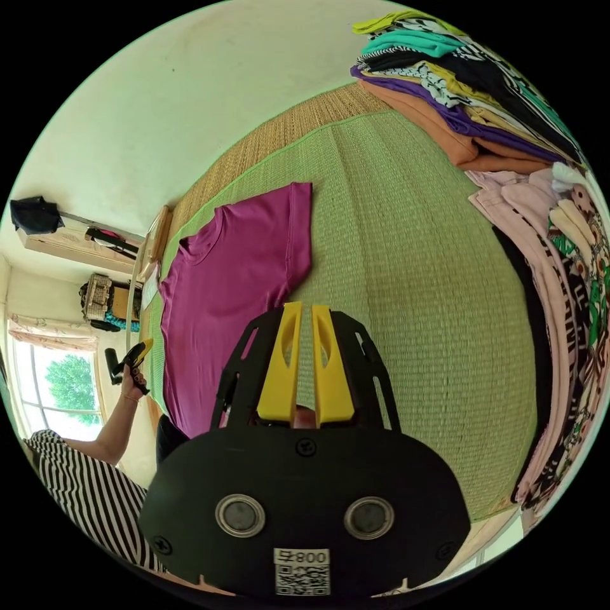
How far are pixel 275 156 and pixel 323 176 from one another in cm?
21.8

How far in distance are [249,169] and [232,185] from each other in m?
0.079

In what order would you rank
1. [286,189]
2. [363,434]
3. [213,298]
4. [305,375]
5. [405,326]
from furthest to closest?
1. [213,298]
2. [286,189]
3. [305,375]
4. [405,326]
5. [363,434]

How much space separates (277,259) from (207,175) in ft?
2.396

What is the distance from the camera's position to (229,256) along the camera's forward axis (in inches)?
15.30

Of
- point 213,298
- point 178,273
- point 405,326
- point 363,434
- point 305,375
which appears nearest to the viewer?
point 363,434

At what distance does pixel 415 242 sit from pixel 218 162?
860 millimetres

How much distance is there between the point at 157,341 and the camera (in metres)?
0.643

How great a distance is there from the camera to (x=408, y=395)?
0.604 feet

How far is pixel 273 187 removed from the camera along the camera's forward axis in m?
0.358

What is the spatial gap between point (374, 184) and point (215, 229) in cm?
43.1

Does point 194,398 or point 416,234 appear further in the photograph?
point 194,398

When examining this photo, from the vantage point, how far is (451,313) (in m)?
0.171

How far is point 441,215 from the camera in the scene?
181 millimetres

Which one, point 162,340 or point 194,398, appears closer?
point 194,398

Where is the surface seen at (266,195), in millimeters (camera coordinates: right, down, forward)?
(-92, -254, 343)

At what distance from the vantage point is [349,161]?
257 mm

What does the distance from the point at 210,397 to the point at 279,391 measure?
0.415m

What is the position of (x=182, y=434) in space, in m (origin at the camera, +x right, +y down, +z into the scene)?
(-0.456, 0.453, 0.455)

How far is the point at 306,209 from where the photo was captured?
0.283 metres

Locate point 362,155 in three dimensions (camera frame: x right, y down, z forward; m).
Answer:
(0.101, -0.286, 0.248)

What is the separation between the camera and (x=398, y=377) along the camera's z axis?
193 millimetres

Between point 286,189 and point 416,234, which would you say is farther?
point 286,189
